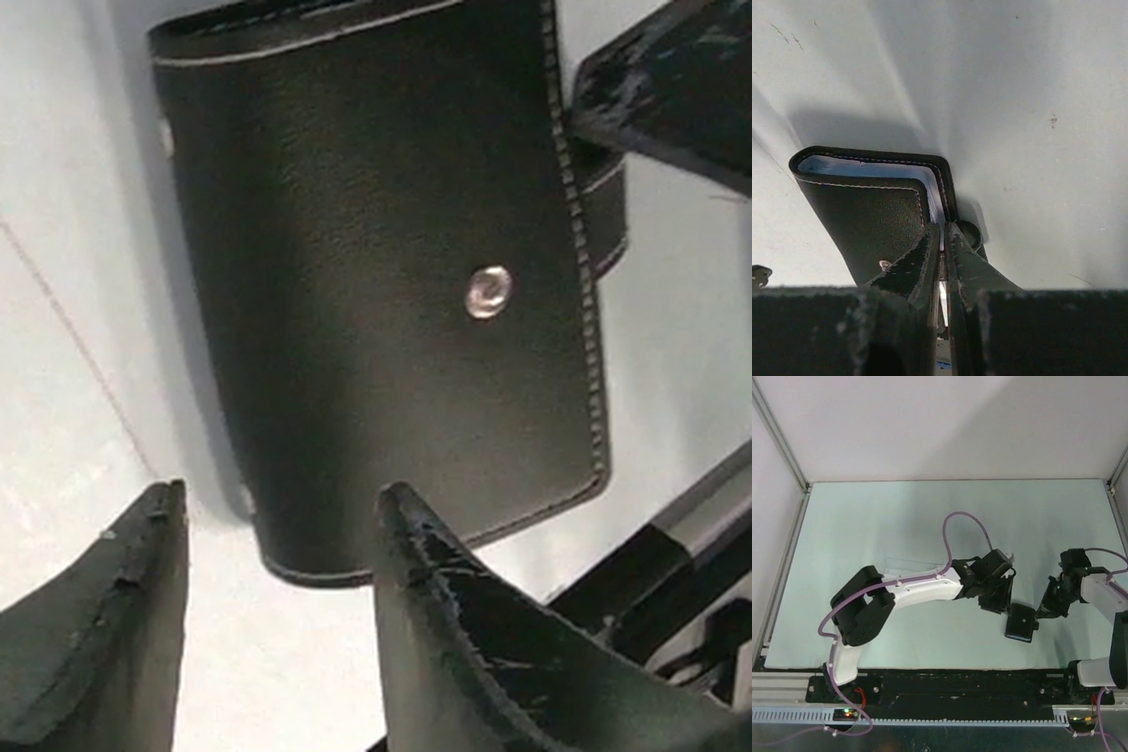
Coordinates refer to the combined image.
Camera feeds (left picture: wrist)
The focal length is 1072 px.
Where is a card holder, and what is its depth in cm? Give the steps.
Position in the image: (383, 273)
Edges: (199, 304), (586, 227)
Size in the image = √((586 - 199)² + (304 - 227)²) = 395 px
Real size ≈ 7.2 cm
Distance from the camera = focal length · real size / size in the image = 1072 · 7.2 / 395 = 19.5 cm
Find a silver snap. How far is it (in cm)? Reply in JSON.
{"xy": [489, 291], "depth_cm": 19.2}
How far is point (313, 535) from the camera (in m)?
0.201
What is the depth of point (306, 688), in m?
0.249
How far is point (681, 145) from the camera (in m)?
0.174
